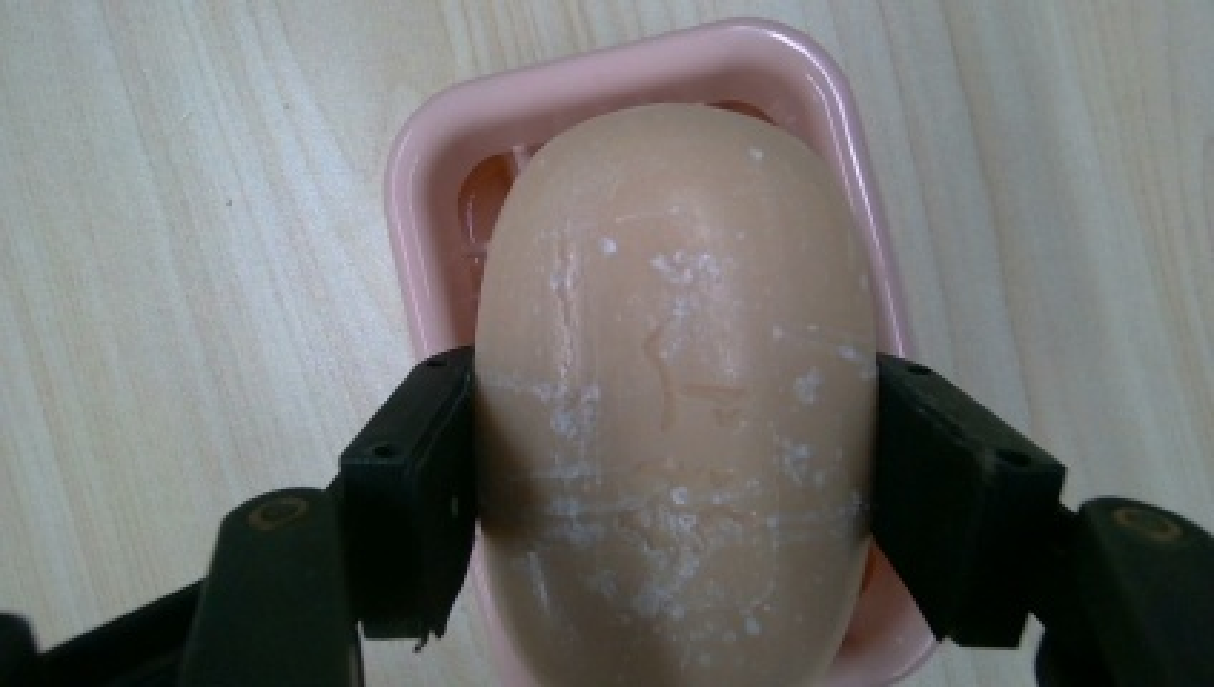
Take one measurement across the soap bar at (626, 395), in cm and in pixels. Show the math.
True span: about 5.1 cm
Endpoints: (479, 395), (874, 395)
Span in the image = 874 - 479 = 395 px
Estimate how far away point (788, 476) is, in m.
0.073
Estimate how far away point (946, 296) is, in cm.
14.1
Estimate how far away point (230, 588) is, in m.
0.054
